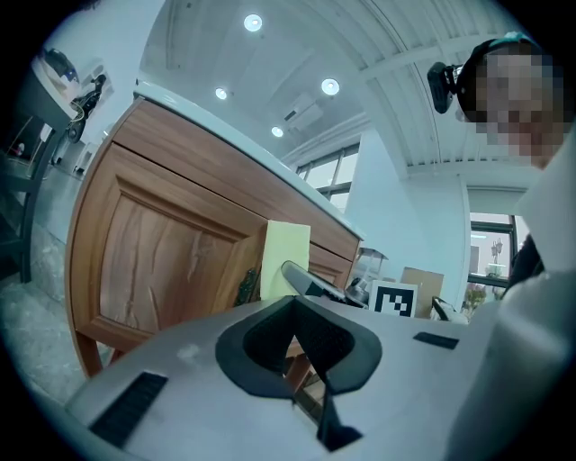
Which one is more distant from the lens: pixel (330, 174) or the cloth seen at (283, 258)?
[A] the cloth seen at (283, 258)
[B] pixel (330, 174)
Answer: B
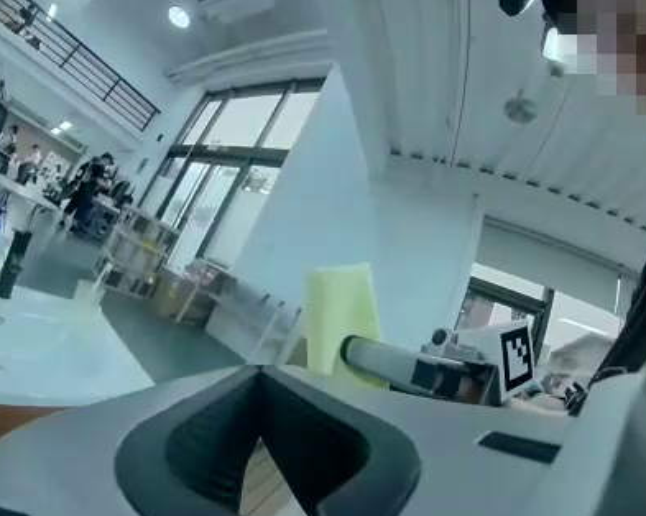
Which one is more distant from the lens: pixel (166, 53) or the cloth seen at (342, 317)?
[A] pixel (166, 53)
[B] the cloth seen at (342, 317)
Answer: A
